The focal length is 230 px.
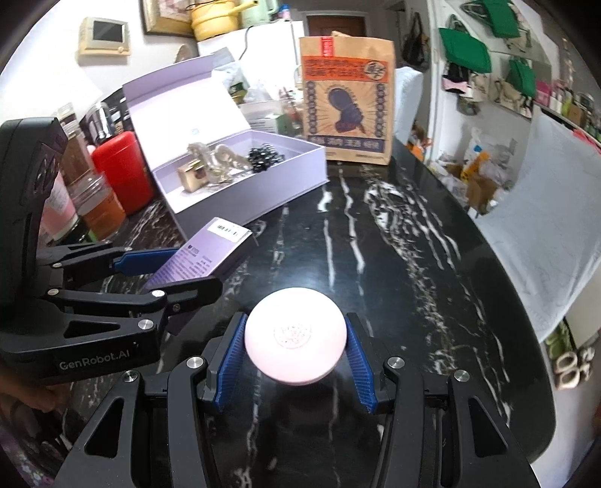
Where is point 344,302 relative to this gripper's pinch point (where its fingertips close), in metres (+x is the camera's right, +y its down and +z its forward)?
(0.041, 0.004, 0.066)

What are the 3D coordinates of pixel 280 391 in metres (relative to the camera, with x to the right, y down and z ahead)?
(-0.011, 0.098, 0.147)

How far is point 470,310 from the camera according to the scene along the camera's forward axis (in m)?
0.17

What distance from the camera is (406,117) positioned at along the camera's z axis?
0.54 meters

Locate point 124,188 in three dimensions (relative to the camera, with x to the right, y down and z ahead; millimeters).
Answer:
(-316, -125, 325)

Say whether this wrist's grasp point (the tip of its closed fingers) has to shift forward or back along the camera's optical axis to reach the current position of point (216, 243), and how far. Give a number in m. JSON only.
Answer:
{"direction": "forward", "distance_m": 0.030}

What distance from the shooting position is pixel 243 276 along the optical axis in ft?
0.75

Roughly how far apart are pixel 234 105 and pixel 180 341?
0.48 meters

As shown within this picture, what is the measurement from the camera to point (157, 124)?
35.5 centimetres

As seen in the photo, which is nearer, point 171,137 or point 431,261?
point 431,261

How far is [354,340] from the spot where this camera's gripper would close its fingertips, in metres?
0.04

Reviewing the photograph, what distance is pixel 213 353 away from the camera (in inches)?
3.34

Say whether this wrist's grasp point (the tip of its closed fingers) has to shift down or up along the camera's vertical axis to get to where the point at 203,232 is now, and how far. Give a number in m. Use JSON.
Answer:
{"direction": "up", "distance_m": 0.055}

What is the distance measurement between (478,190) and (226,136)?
177.7 centimetres

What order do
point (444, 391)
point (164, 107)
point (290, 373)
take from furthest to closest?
1. point (164, 107)
2. point (290, 373)
3. point (444, 391)

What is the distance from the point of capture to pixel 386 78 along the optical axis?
264 millimetres

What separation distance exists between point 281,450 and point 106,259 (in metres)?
0.18

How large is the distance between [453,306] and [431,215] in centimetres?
14.2

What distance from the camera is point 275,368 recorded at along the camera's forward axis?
95mm

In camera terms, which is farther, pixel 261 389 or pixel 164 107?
pixel 164 107

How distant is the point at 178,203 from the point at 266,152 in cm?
17.4

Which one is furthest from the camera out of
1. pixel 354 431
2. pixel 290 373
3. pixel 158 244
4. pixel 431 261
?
pixel 158 244

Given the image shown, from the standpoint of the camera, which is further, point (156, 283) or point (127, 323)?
point (156, 283)

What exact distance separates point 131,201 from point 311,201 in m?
0.34

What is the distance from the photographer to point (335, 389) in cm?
14.4

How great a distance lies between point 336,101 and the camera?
1.043ft

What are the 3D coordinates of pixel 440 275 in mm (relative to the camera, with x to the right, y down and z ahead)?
(145, 19, 199)
